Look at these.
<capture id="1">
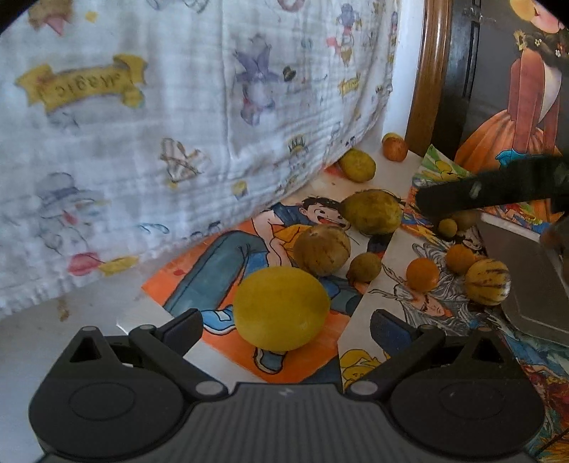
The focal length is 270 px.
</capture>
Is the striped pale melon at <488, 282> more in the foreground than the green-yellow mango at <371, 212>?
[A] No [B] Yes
B
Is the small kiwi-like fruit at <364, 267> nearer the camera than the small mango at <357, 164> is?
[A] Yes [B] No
A
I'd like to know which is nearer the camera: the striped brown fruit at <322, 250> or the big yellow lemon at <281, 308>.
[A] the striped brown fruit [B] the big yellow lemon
B
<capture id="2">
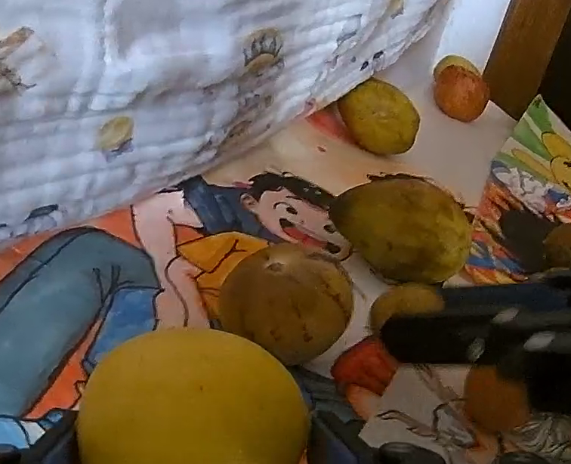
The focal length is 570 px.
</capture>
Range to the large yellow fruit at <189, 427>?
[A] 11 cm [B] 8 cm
A
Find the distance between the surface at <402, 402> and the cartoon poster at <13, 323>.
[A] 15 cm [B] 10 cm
A
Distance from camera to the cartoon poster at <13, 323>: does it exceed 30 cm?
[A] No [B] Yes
A
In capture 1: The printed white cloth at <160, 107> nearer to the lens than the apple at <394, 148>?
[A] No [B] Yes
B
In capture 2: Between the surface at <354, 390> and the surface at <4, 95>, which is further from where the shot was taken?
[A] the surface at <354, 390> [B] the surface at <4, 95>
A
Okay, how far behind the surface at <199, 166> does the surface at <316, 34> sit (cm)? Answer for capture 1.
3 cm
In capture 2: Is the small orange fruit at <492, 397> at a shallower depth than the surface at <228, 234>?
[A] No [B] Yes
B
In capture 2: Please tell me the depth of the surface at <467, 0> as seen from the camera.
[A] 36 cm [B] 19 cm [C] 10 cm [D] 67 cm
D
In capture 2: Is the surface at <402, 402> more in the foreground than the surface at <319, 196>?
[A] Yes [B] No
A
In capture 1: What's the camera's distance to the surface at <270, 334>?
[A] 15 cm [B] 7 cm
A
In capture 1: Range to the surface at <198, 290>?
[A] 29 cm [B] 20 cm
B
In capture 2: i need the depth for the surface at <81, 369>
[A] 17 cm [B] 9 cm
A
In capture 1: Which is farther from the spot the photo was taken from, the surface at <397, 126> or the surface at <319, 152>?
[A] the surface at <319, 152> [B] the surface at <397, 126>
B
